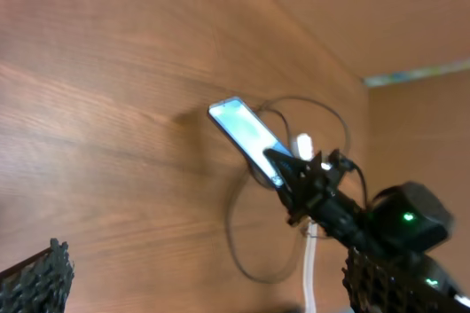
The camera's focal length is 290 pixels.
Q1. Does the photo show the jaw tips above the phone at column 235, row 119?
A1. No.

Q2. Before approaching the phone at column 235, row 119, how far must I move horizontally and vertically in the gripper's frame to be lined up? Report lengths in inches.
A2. 1.4 in right; 2.6 in down.

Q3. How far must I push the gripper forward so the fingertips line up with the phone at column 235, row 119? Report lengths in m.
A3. 0.352 m.

